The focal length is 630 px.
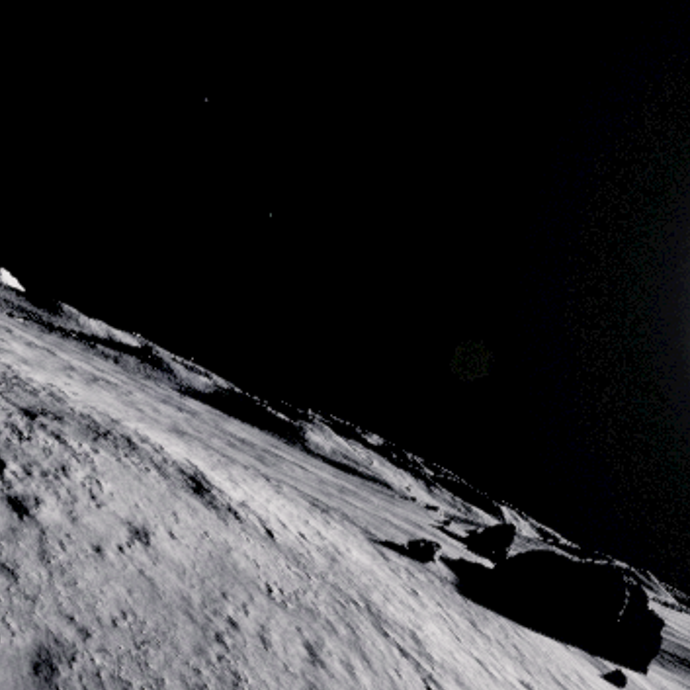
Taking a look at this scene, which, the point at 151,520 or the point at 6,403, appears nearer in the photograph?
the point at 151,520

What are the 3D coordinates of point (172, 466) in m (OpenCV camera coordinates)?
(-6.94, 5.04, 24.98)

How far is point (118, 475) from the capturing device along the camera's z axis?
60.2 ft

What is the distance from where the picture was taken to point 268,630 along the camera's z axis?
13701mm

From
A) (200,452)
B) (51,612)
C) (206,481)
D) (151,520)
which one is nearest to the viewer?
(51,612)

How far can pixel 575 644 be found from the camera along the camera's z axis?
47.0 metres

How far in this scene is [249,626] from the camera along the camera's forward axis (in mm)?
13286

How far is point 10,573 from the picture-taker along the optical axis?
1003 cm

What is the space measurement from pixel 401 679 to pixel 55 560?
954cm

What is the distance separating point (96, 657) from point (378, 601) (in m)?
15.0

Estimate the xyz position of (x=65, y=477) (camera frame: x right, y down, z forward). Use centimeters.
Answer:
(-708, 346, 1569)

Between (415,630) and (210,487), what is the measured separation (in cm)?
958

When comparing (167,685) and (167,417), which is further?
(167,417)

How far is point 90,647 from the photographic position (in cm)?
931

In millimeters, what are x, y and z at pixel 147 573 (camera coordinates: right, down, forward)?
(-4128, 4854, 12833)

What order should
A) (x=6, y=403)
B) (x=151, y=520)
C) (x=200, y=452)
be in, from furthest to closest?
(x=200, y=452)
(x=6, y=403)
(x=151, y=520)

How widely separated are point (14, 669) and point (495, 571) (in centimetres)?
5644

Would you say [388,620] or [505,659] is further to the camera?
[505,659]

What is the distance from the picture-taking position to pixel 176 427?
52462 millimetres

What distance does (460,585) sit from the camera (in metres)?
39.1

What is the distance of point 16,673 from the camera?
313 inches

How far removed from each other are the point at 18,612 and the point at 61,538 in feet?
10.1

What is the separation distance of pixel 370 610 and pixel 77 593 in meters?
12.4
